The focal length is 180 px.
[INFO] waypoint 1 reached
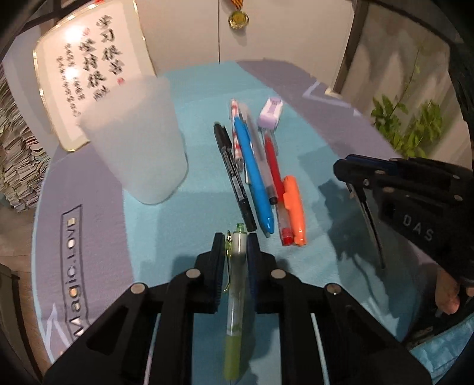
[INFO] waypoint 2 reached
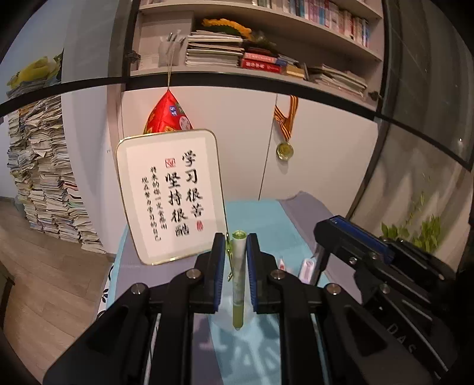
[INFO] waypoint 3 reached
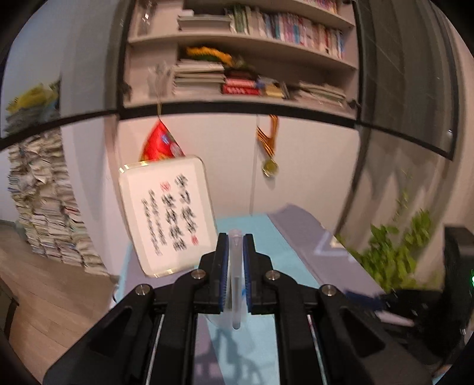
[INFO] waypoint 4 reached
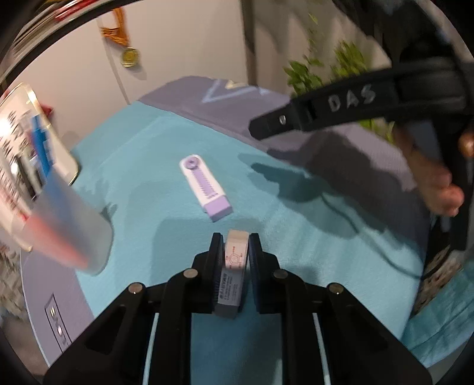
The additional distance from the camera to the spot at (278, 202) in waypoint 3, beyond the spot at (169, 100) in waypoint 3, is 24.5 cm.
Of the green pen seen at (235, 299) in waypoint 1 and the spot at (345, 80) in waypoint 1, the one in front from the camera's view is the green pen seen at (235, 299) in waypoint 1.
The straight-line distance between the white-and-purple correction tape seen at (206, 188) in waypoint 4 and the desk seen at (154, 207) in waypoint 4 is 5.9 cm.
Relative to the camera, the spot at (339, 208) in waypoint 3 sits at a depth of 88.6 cm.
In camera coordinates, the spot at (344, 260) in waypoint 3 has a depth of 40.0 cm.
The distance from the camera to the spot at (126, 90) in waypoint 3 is 51.0 cm.
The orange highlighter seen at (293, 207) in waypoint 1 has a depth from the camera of 15.0 cm.
